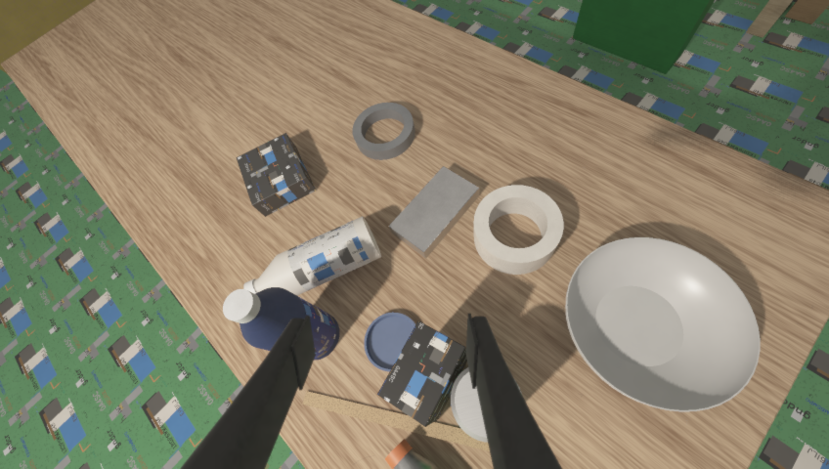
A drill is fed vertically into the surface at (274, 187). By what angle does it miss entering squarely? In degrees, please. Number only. 1
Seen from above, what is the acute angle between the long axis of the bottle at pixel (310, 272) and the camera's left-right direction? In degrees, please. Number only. 23
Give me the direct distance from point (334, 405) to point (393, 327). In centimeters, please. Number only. 12.1
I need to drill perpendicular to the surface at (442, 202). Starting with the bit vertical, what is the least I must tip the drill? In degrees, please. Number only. 0
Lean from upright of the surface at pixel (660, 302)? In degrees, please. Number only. 89
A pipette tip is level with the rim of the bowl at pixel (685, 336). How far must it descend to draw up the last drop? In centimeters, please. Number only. 5.0
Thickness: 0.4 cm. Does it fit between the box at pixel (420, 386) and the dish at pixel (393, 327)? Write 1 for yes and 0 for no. 1
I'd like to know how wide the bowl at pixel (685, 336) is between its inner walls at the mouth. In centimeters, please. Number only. 18.6
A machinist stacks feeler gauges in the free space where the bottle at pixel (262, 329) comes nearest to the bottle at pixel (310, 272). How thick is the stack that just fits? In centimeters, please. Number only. 2.4
